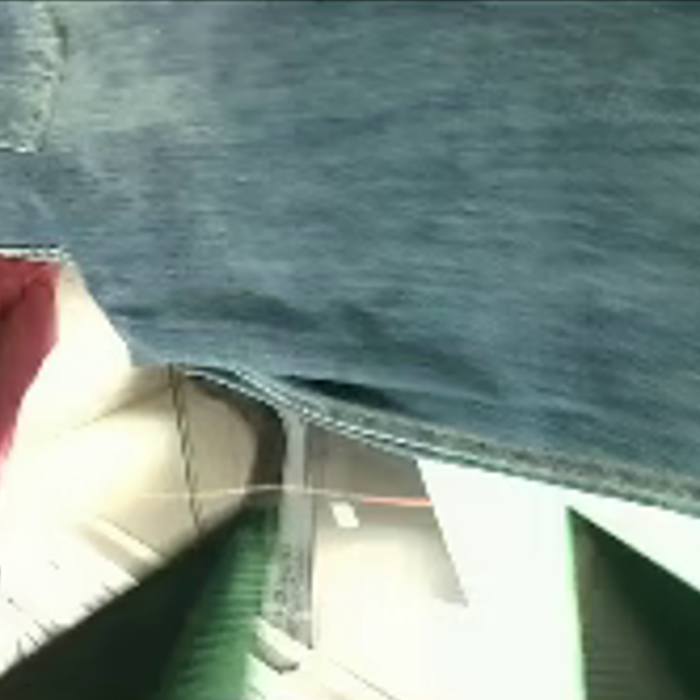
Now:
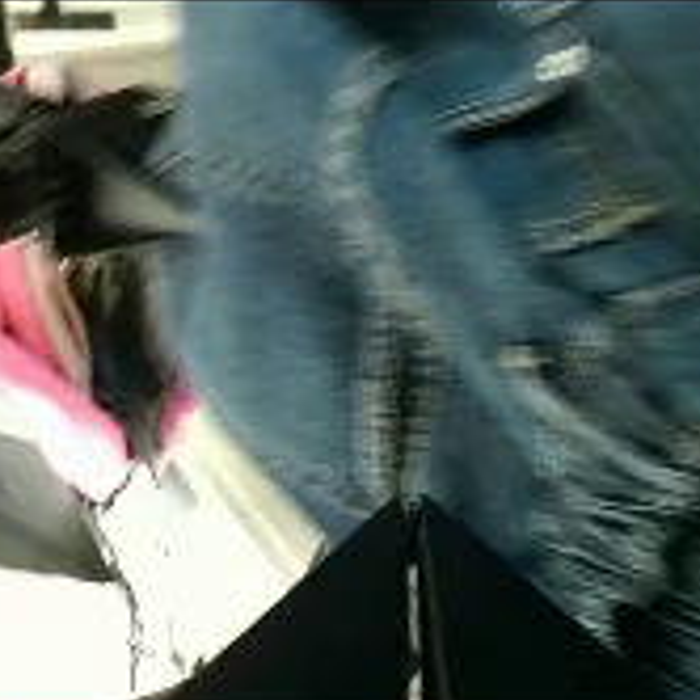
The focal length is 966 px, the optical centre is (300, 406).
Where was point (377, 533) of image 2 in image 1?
on the gripper
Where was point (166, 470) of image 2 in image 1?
out of view
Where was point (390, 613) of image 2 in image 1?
on the gripper
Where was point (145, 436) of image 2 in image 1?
out of view
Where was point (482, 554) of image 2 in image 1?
on the gripper
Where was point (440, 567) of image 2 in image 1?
on the gripper
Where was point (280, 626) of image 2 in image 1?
on the gripper
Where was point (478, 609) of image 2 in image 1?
on the gripper
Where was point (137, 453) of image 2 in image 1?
out of view
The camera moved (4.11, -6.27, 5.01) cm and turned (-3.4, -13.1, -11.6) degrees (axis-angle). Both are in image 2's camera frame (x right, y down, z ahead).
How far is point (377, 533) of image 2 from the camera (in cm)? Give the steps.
Match in image 1: it moves with the camera, so can't triangulate
Estimated depth ≈ 14.6 cm
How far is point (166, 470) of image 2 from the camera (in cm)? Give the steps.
Match in image 1: out of view, so can't triangulate
Estimated depth ≈ 94.6 cm
